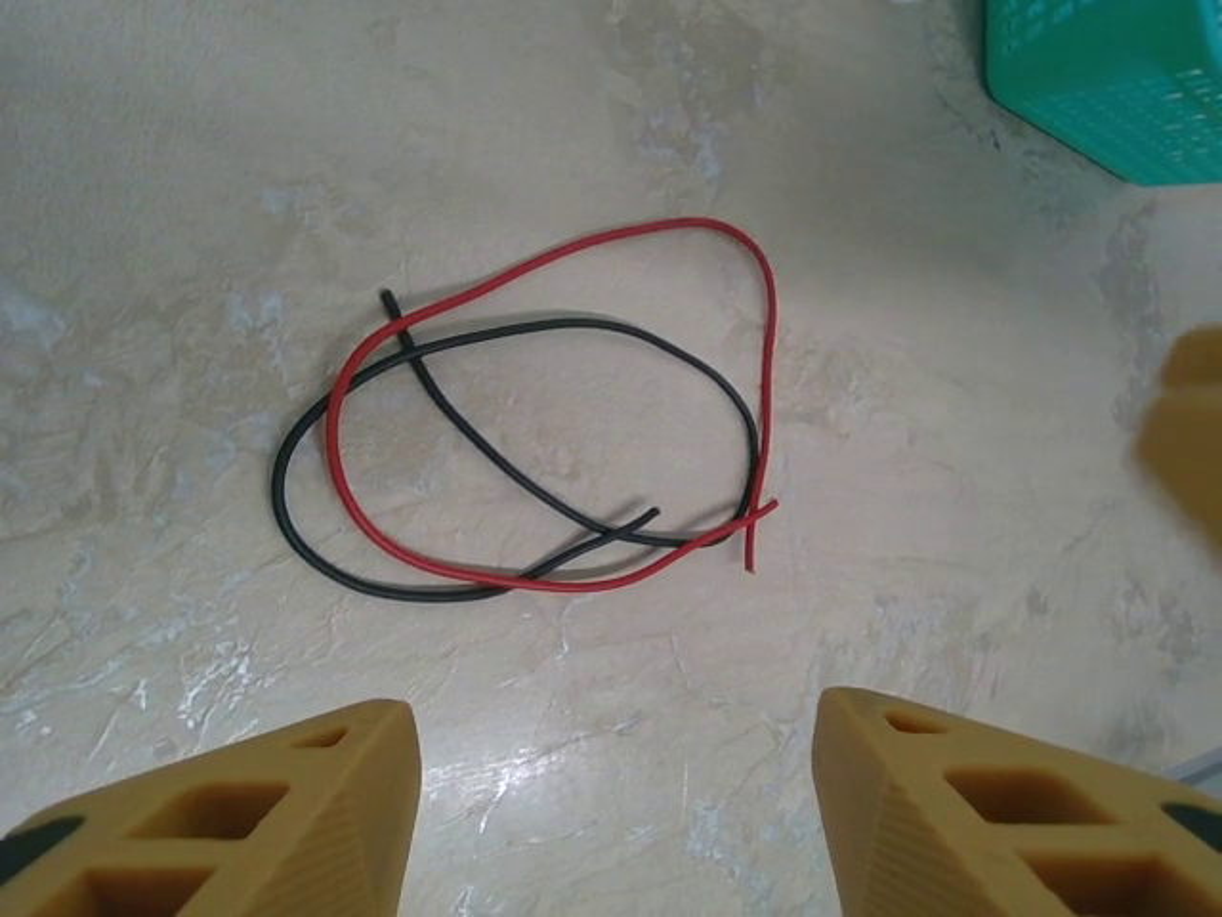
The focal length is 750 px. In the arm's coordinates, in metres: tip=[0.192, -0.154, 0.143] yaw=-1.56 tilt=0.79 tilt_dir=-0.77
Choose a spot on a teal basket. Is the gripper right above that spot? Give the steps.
Teal basket: pixel (1117, 77)
Going straight down, the gripper lands at: (325, 608)
Gap right in the picture ≈ 0.323 m
Gap up in the picture ≈ 0.229 m
Picture right, in the arm's axes = (cos(yaw), sin(yaw)) = (cos(-1.56), sin(-1.56)) = (0.011, -1.000)
Picture up, in the arm's axes = (-sin(yaw), cos(yaw)) = (1.000, 0.011)
Move = gap right · picture right + gap up · picture up = 0.323 · (0.011, -1.000) + 0.229 · (1.000, 0.011) = (0.233, -0.320) m
New position = tip + move = (0.192, -0.154) + (0.233, -0.320) = (0.425, -0.474) m
Distance to move = √(0.233² + (-0.320)²) = 0.396 m
Lined up (within 0.02 m)? 0.396 ≥ 0.02, so no
